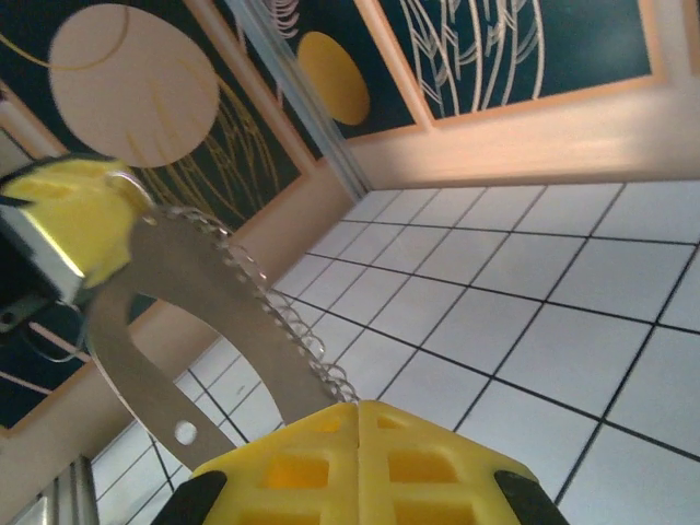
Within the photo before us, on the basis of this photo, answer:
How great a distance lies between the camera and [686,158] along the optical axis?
0.47 metres

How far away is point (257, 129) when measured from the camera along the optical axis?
82.8cm

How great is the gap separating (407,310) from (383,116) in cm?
38.9

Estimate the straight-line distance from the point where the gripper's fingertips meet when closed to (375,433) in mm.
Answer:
19

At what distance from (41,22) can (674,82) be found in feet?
2.70

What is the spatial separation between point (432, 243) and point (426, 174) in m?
0.21

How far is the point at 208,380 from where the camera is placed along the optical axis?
683 millimetres

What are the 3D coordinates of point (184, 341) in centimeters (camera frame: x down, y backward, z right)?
(13.6, -78.2, -30.0)

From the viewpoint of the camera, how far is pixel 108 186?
179 millimetres

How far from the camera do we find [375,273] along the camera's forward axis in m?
0.66

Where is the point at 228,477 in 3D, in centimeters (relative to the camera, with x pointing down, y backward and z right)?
(3.1, -6.3, -1.8)

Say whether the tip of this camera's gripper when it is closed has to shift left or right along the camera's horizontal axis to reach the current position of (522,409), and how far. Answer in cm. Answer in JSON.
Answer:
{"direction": "right", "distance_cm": 14.4}

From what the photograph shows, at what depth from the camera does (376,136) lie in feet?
2.68

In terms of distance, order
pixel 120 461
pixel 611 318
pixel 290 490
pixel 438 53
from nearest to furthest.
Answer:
1. pixel 290 490
2. pixel 611 318
3. pixel 438 53
4. pixel 120 461

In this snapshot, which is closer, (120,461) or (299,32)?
(120,461)

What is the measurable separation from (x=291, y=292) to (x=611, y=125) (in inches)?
20.69

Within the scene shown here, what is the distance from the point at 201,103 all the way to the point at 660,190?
0.71 m

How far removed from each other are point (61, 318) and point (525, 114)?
2.481 feet

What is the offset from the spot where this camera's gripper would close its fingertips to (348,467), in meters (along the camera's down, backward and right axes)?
(-0.004, 0.028, -0.002)

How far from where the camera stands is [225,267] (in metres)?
0.20

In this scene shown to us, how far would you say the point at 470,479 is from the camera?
0.06m

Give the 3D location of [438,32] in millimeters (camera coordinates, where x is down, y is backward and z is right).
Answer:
(-314, -573, 118)

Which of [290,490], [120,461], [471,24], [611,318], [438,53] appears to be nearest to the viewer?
[290,490]

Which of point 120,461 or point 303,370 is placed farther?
point 120,461

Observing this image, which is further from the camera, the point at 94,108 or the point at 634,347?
the point at 94,108

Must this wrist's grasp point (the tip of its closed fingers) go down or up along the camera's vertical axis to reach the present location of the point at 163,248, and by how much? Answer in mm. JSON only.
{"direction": "up", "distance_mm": 42}

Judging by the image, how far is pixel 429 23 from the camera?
1.880 ft
